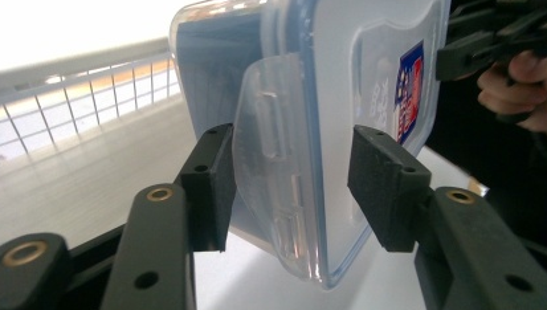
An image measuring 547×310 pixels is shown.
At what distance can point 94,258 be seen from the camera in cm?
7.0

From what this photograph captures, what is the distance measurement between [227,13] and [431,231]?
10.4 cm

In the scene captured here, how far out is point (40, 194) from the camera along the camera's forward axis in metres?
0.27

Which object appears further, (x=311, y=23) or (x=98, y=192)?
(x=98, y=192)

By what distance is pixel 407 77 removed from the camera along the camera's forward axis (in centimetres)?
19.9

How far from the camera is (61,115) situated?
0.35 meters

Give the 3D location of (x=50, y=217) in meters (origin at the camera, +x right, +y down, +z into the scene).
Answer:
(-0.202, 0.057, 0.259)

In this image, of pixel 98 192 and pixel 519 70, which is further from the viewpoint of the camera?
pixel 98 192

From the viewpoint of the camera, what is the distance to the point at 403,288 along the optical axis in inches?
12.75

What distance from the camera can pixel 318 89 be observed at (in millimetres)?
104

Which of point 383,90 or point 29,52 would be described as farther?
point 29,52

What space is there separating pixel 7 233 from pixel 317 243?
10.50 inches

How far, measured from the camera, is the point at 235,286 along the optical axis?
0.906ft

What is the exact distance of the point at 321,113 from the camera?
11.2 cm

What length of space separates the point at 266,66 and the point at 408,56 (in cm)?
13.4

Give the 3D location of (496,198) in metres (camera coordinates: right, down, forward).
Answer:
(0.349, 0.067, 0.446)

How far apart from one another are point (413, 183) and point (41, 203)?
31.8cm
